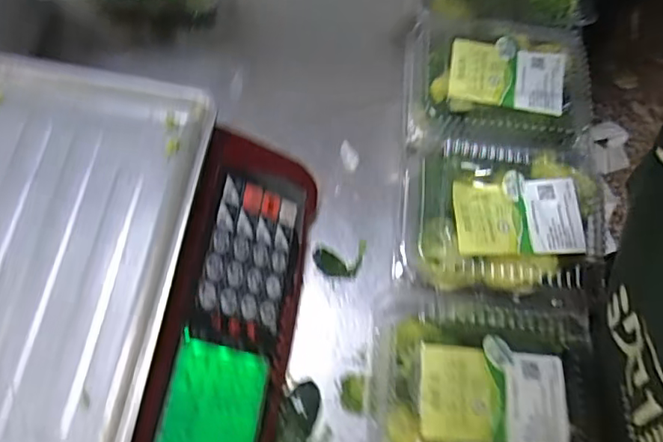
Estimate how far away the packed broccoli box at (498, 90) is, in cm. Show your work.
Endpoints: (404, 84), (590, 84)
Actual span ≈ 17.7 cm
Span in pixels = 590 - 404 = 186 px
Focal length ≈ 560 px
Distance = focal length × actual span / span in pixels = 560 × 17.7 / 186 = 53.3 cm
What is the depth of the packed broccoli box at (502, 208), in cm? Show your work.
Endpoints: (401, 217), (603, 217)
Actual span ≈ 17.4 cm
Span in pixels = 603 - 401 = 202 px
Distance = focal length × actual span / span in pixels = 560 × 17.4 / 202 = 48.2 cm
